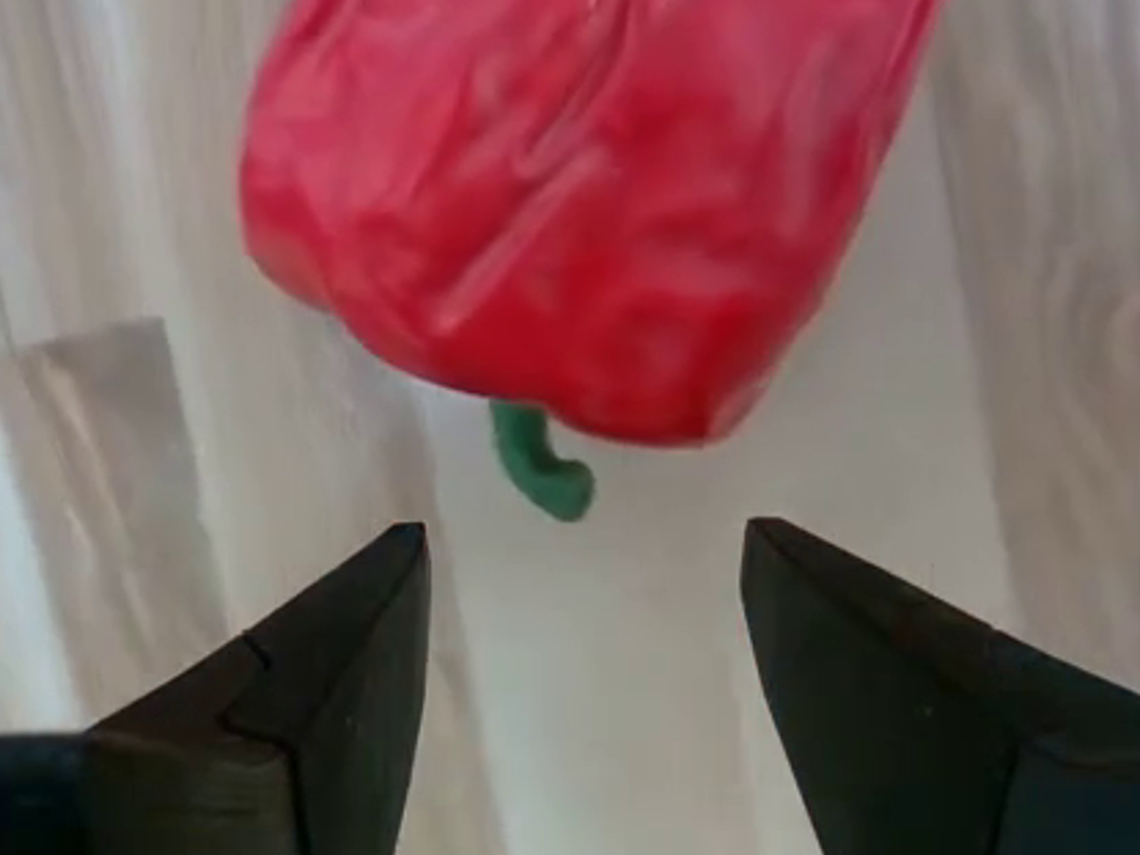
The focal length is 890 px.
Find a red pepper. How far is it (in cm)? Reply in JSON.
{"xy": [583, 94], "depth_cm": 8.1}
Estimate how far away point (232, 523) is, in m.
0.163
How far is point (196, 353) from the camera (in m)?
0.162
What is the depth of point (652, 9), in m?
0.080
